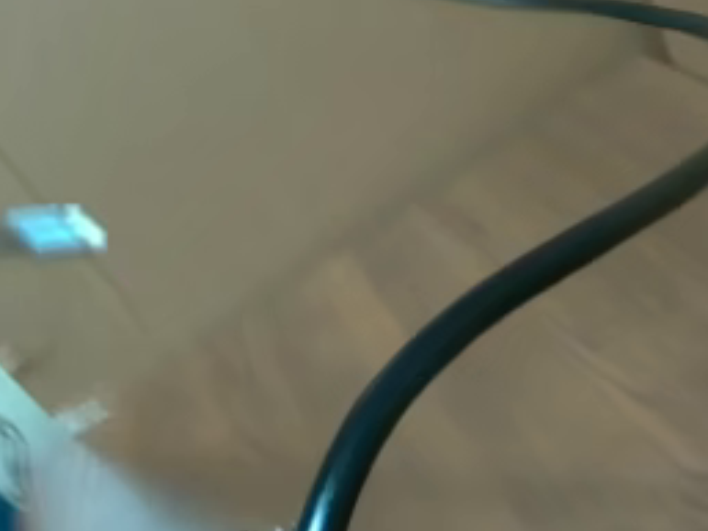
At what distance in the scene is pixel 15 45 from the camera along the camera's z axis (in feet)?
2.534

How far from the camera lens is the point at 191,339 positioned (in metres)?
0.977

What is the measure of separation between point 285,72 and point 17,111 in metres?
0.253

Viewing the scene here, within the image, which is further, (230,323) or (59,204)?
(230,323)

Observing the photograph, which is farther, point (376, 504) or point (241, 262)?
point (241, 262)

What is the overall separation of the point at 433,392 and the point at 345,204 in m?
0.290

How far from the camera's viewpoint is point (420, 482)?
2.219 feet

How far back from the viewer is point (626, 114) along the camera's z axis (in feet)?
2.953

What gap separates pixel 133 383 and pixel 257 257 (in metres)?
0.197

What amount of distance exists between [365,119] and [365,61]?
0.061 meters

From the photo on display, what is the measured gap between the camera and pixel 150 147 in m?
0.860

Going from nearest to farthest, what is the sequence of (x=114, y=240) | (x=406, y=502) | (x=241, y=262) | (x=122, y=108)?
(x=406, y=502), (x=122, y=108), (x=114, y=240), (x=241, y=262)

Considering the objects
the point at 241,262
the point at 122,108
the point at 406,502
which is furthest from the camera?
the point at 241,262

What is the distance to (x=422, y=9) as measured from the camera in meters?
0.887

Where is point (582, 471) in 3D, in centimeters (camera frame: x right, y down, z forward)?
(15.5, 14.0, 61.5)

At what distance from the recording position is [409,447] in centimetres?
70.9

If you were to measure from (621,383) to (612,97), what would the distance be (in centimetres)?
38.6

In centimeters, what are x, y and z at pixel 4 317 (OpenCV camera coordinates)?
(-35.6, 5.3, 89.7)

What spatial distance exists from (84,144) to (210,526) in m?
0.371

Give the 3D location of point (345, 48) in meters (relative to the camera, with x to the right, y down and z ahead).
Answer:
(-0.009, -0.215, 0.880)

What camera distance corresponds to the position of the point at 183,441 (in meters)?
0.857

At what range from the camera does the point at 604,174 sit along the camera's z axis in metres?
0.845

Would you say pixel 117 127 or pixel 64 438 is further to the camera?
pixel 64 438
